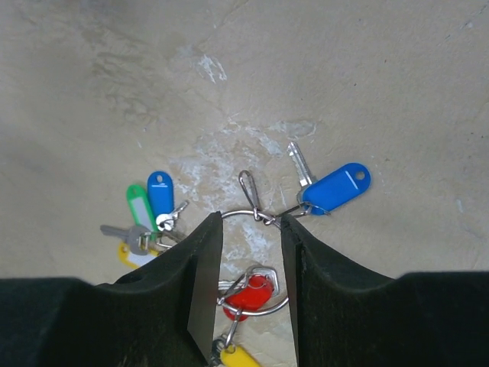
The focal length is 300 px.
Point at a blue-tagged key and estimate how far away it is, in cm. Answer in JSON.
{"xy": [160, 183], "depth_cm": 24.1}
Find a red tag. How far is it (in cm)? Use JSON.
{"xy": [252, 298], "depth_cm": 23.3}
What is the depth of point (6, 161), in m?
0.280
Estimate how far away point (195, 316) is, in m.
0.081
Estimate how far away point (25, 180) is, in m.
0.277
